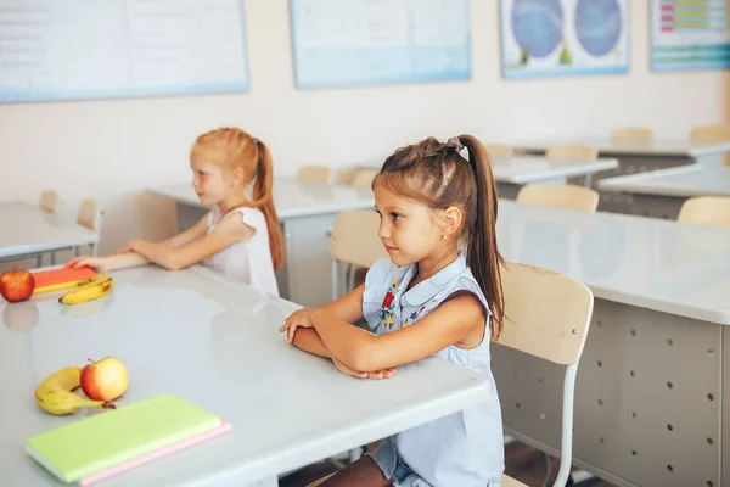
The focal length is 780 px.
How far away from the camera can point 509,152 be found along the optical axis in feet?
16.2

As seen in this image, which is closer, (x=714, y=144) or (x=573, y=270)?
(x=573, y=270)

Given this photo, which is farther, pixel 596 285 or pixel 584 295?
pixel 596 285

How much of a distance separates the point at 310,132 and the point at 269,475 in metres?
4.04

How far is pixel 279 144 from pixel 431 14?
4.70ft

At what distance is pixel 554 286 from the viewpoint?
147 centimetres

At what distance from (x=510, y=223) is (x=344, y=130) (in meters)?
2.62

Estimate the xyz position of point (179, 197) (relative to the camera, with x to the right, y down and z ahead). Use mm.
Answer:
(-857, -211, 3580)

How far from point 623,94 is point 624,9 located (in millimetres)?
679

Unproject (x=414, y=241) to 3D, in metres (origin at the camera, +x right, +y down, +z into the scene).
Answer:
(0.08, 0.00, 1.32)

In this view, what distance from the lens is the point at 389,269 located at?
4.91ft

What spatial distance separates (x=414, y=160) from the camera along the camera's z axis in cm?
133

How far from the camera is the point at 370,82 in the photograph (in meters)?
4.98

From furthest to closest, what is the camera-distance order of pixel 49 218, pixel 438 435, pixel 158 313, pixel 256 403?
1. pixel 49 218
2. pixel 158 313
3. pixel 438 435
4. pixel 256 403

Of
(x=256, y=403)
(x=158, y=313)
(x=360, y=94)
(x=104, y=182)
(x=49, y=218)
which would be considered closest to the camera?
(x=256, y=403)

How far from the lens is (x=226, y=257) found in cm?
223

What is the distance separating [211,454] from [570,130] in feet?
18.5

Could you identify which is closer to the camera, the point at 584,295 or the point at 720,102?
the point at 584,295

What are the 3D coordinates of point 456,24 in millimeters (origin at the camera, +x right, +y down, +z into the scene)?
(630, -1499, 5320)

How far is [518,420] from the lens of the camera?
2070 millimetres

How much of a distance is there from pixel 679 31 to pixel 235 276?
5.80m

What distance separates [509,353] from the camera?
2086 mm

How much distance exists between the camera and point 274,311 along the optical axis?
153 centimetres
